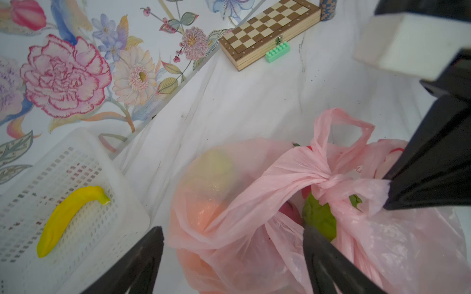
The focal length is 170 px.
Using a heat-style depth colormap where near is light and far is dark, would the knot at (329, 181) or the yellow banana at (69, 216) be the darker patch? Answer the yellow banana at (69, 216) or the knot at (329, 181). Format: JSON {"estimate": "the yellow banana"}
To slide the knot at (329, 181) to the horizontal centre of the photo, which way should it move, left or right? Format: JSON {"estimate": "left"}
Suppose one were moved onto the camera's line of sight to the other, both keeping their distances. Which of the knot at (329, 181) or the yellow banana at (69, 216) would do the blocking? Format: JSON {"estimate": "the knot"}
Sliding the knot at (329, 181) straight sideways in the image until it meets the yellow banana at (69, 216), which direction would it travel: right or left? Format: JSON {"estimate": "left"}
